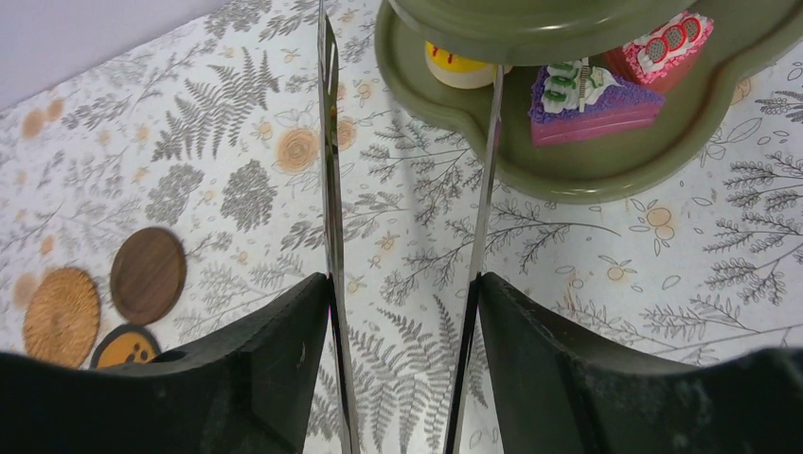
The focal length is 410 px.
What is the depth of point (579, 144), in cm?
25.8
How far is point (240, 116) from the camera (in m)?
0.373
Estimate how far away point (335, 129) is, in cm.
33.4
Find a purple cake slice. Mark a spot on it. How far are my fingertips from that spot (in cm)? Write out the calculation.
Where the fingertips would meet: at (403, 282), depth ≈ 14.9 cm
Purple cake slice: at (623, 106), depth ≈ 23.3 cm
Forward = object depth - fingertip depth = 23.3 - 14.9 = 8.4 cm
Right of the fingertips ≈ 12.6 cm
Down from the fingertips ≈ -9.0 cm
Straight-line distance = √(forward² + right² + down²) = √(8.4² + 12.6² + (-9.0)²) = 17.6 cm
